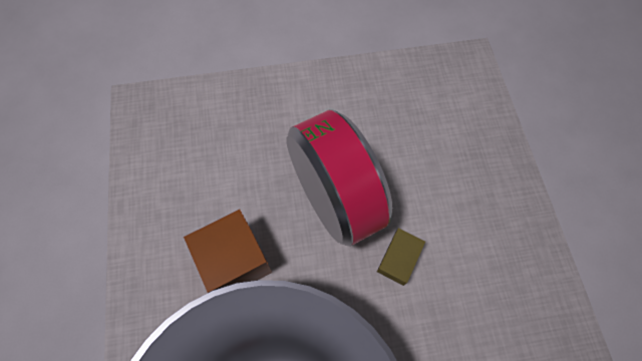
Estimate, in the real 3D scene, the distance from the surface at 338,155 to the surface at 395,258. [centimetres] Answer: 9.3
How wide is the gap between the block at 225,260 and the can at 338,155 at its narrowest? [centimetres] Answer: 4.7
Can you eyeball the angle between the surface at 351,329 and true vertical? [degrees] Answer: 21
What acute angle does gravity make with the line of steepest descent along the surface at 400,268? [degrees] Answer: 90
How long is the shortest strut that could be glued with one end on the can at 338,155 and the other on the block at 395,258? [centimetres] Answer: 1.5
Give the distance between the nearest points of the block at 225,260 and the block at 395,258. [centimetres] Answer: 7.3
